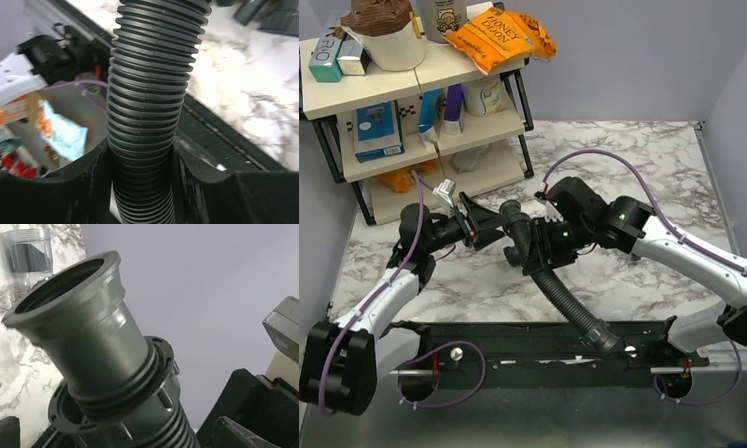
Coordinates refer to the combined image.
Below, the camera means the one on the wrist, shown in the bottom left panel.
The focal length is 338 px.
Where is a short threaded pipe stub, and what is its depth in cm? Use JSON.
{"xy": [30, 251], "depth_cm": 42.9}
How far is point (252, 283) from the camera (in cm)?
74.4
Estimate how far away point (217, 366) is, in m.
0.827
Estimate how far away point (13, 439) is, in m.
0.139
